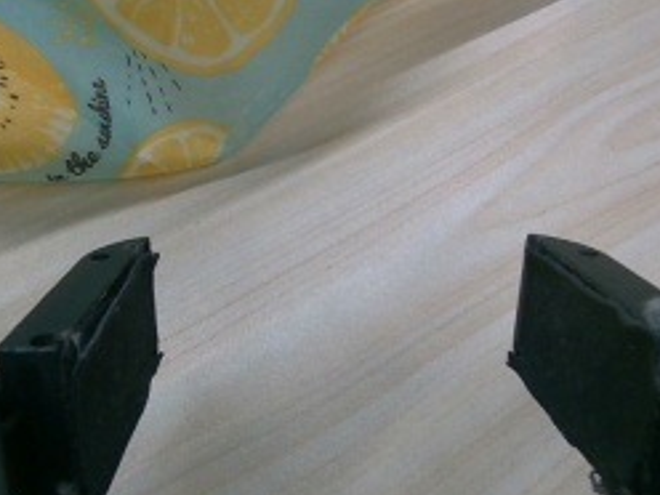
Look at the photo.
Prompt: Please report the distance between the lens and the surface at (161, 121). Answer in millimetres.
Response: 141 mm or so.

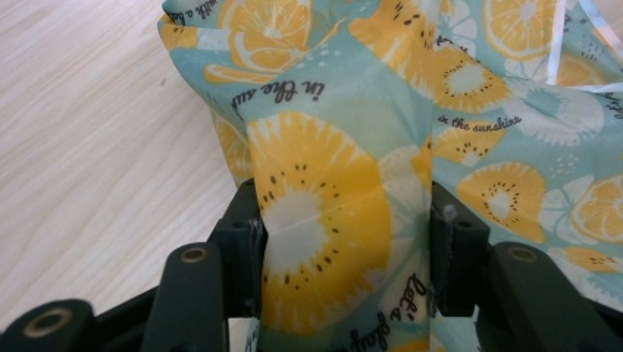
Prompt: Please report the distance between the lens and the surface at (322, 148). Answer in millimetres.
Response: 74 mm or so.

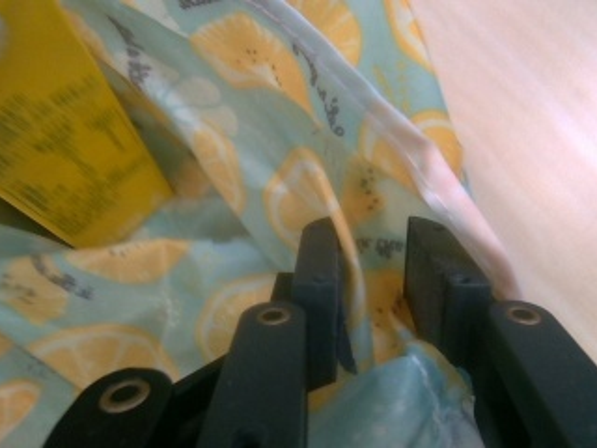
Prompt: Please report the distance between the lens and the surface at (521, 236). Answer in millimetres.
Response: 179 mm or so.

